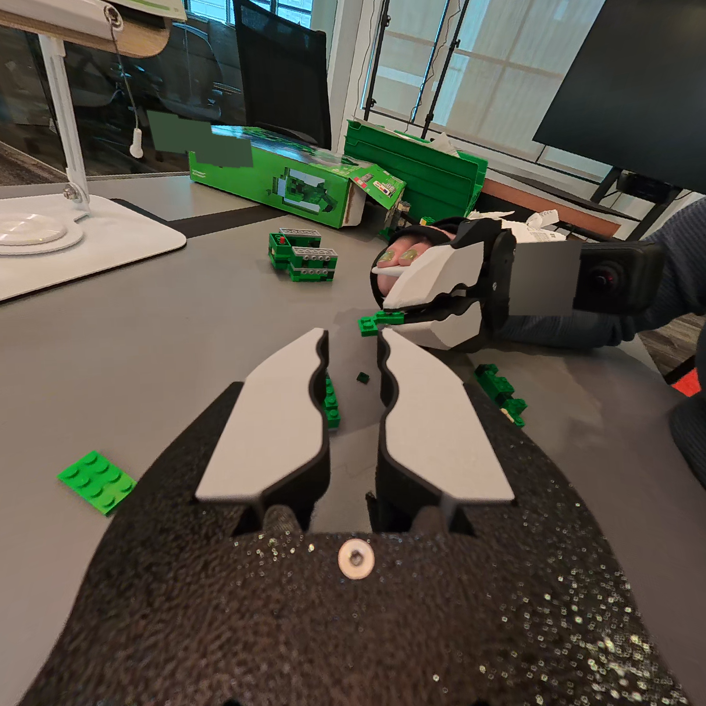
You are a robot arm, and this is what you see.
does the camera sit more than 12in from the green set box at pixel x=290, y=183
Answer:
yep
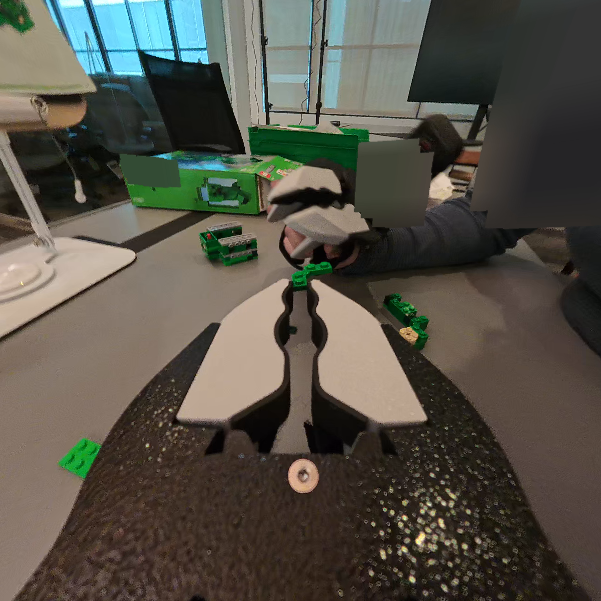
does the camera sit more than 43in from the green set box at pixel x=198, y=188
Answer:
nope
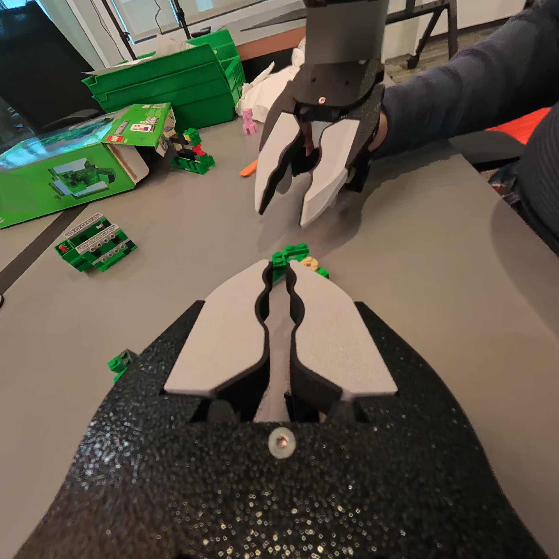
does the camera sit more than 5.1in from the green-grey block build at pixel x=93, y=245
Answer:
yep
